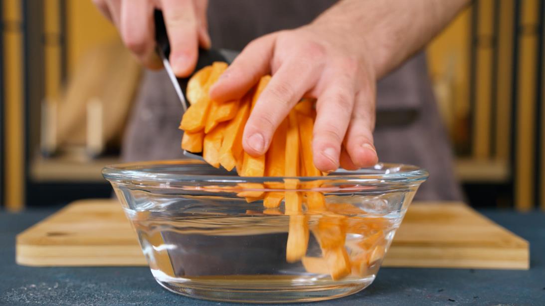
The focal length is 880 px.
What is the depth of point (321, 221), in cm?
56.7
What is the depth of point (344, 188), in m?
0.557
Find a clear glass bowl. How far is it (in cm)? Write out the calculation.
Position in the image: (259, 238)
Opposite edges: (133, 225), (394, 231)
Span in pixels = √((394 - 133)² + (231 - 225)²) = 261 px
Real span ≈ 17.0 cm
Distance = focal length × real span / span in pixels = 880 × 17.0 / 261 = 57.3 cm
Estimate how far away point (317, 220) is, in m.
0.566
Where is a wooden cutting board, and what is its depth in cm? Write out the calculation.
Position in the image: (409, 241)
Opposite edges: (20, 237), (527, 245)
Span in pixels = √((527 - 20)² + (245 - 237)²) = 507 px
Real span ≈ 42.1 cm
Distance = focal length × real span / span in pixels = 880 × 42.1 / 507 = 73.1 cm
